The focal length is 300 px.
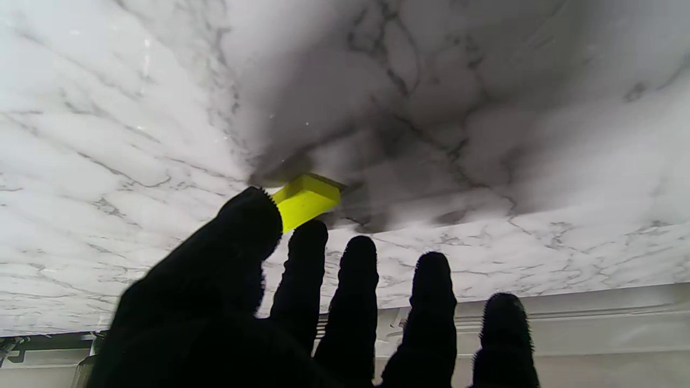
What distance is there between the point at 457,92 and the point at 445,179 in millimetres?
48

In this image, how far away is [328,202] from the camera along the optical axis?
0.401 ft

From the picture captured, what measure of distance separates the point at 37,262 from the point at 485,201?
0.28m

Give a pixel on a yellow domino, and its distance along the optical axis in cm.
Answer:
[304, 200], 12.0 cm

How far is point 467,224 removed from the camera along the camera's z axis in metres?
0.17

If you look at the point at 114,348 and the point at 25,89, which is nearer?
the point at 114,348

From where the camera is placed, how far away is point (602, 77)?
3.17 inches

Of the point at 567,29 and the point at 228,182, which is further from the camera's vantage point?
the point at 228,182

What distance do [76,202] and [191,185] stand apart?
55 mm

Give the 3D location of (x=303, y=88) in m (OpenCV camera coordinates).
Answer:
(-0.009, -0.032, 0.079)

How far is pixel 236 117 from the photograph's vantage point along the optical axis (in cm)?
8.7

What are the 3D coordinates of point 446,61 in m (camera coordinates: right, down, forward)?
(0.027, -0.036, 0.073)

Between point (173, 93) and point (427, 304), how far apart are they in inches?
4.89

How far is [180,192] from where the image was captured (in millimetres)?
123

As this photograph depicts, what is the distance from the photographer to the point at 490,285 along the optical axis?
34.4 cm

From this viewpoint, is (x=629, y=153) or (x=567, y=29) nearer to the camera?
(x=567, y=29)

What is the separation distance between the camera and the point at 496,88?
8.2 cm

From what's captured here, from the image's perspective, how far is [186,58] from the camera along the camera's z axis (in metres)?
0.07
